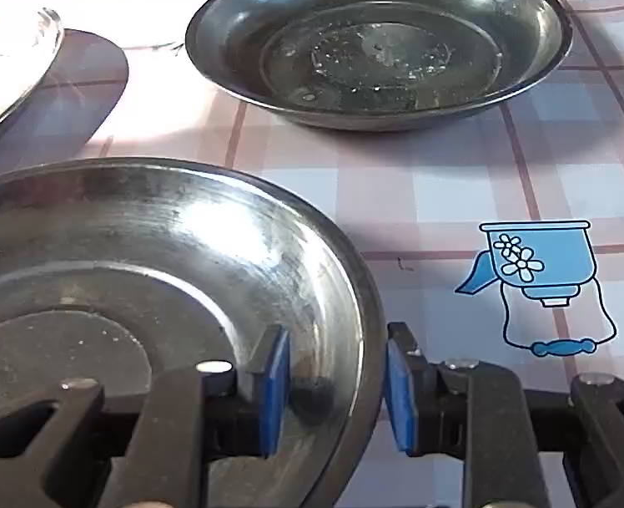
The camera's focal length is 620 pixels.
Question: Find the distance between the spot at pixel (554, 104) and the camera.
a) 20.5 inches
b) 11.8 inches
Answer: b) 11.8 inches

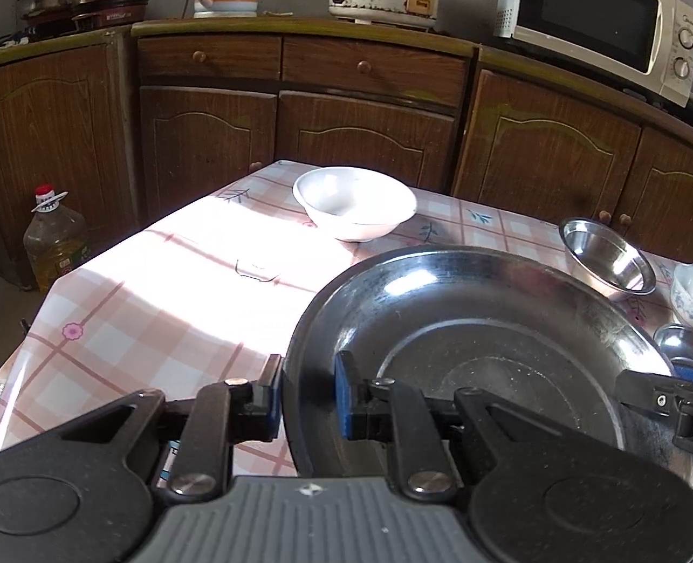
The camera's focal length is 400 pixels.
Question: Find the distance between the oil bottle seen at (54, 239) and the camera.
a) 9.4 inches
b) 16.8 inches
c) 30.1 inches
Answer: c) 30.1 inches

